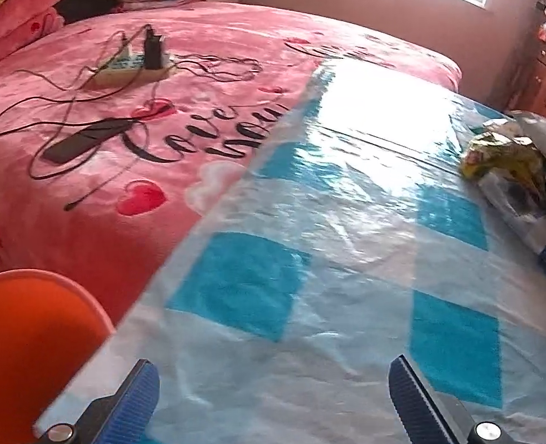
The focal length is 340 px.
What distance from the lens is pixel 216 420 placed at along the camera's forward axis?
10.8cm

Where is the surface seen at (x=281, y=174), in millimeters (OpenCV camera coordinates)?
(6, -32, 229)

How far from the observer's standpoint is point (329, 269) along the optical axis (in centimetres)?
17.0

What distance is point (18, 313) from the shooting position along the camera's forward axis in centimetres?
23.0

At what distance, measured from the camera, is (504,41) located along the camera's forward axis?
179.9 centimetres

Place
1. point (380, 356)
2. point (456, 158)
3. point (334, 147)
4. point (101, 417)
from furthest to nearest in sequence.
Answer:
point (456, 158)
point (334, 147)
point (380, 356)
point (101, 417)

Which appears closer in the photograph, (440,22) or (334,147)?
(334,147)

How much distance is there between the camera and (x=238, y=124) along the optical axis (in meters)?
0.484

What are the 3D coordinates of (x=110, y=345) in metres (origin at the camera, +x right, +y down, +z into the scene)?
(-0.074, 0.054, 0.135)

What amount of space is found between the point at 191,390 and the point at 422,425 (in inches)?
3.32

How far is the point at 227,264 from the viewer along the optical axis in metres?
0.167

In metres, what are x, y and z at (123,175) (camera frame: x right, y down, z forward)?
(-0.168, -0.057, 0.358)

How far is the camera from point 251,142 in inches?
17.55

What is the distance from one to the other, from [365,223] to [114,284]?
0.743 feet

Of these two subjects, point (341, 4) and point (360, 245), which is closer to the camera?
point (360, 245)

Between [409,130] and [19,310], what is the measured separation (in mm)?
404

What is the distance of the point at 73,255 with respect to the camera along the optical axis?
306mm

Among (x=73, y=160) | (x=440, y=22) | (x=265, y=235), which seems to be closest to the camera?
(x=265, y=235)

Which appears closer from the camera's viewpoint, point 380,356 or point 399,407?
point 399,407

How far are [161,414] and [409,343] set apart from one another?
112mm

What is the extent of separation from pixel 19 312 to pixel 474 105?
645 mm

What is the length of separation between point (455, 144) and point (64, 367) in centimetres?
45.9

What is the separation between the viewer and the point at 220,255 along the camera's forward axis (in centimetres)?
17.3
